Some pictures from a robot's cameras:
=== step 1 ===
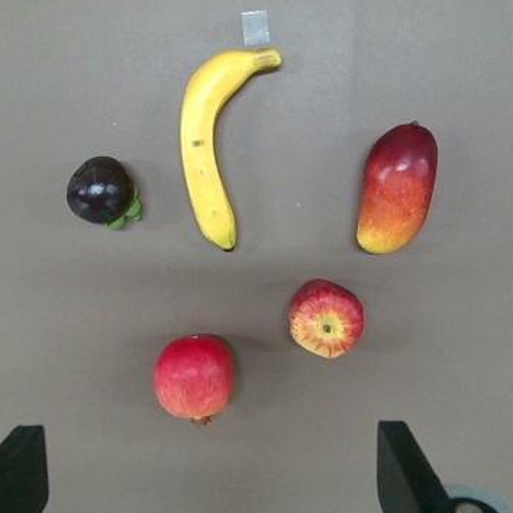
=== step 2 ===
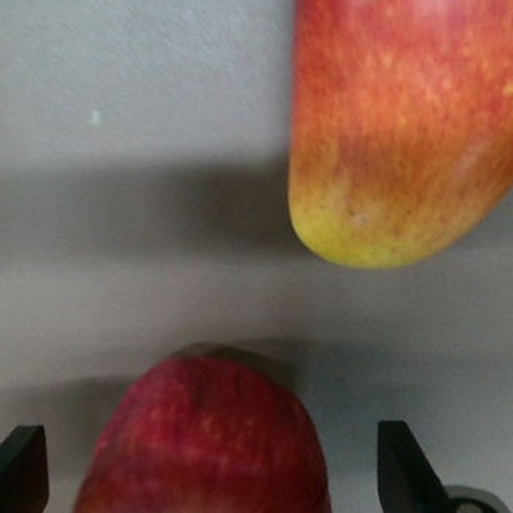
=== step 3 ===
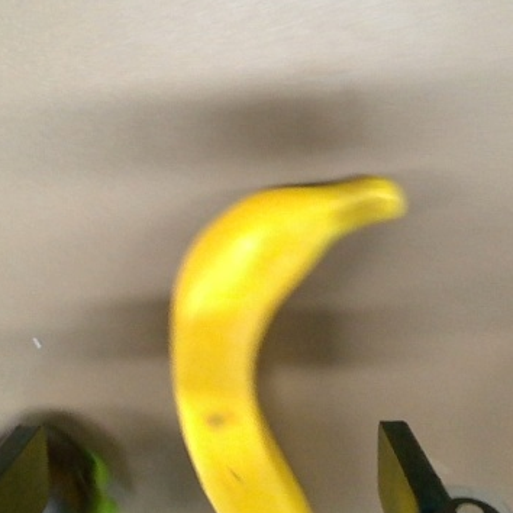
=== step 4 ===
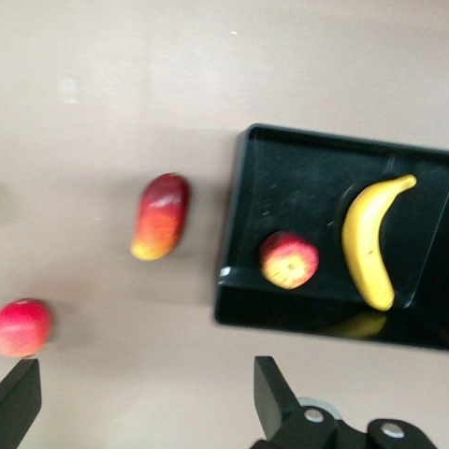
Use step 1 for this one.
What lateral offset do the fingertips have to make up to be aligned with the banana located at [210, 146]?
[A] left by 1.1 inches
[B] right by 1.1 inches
[A] left by 1.1 inches
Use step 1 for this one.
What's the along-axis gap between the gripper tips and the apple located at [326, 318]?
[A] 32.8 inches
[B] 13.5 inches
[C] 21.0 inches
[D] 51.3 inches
[B] 13.5 inches
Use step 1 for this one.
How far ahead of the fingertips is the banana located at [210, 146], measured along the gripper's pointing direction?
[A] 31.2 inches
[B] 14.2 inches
[B] 14.2 inches
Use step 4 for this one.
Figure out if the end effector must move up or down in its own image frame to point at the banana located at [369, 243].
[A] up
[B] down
[A] up
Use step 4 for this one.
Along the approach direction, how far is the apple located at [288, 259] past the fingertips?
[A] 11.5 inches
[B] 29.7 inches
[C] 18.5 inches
[A] 11.5 inches
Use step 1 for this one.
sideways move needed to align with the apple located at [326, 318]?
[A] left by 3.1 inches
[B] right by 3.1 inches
[B] right by 3.1 inches
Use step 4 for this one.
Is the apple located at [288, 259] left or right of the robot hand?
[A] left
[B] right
[B] right
